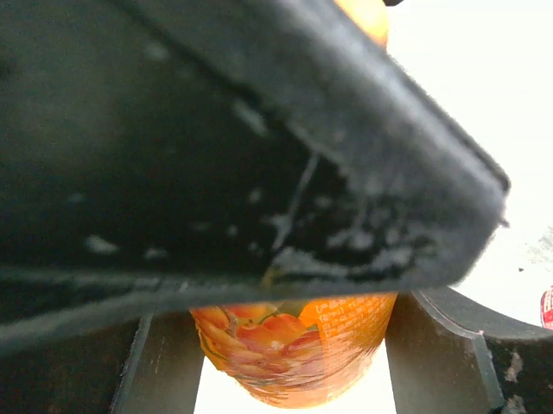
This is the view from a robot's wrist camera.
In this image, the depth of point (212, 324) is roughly 84 millimetres.
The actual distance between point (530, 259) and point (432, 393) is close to 431 millimetres.
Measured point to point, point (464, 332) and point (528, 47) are 674 millimetres apart.
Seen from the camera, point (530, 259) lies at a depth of 415 millimetres.
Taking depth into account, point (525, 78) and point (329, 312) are 619 millimetres apart.
